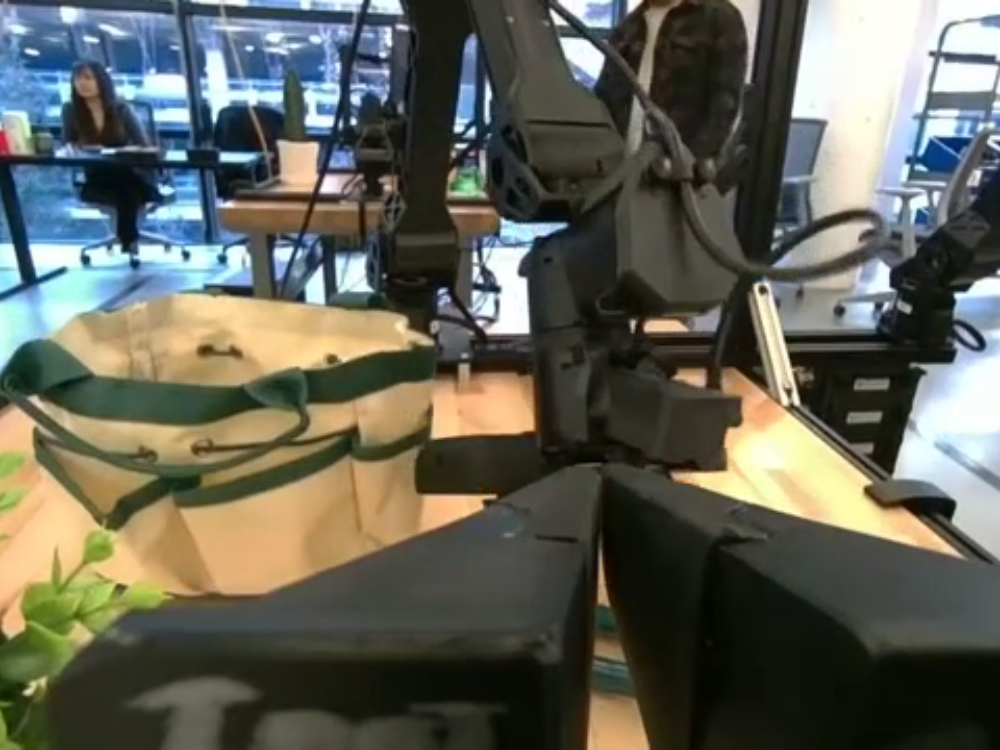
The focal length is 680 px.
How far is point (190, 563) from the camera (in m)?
0.34
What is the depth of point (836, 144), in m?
3.93
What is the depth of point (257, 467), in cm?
32.3
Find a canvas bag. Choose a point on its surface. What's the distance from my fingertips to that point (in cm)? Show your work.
Where the fingertips would meet: pixel (600, 499), depth ≈ 11.0 cm
Canvas bag: pixel (230, 409), depth ≈ 31.5 cm
Forward = object depth - fingertip depth = 31.5 - 11.0 = 20.5 cm
Right of the fingertips ≈ -15.4 cm
Down from the fingertips ≈ -0.6 cm
Straight-line distance = √(forward² + right² + down²) = √(20.5² + (-15.4)² + (-0.6)²) = 25.6 cm
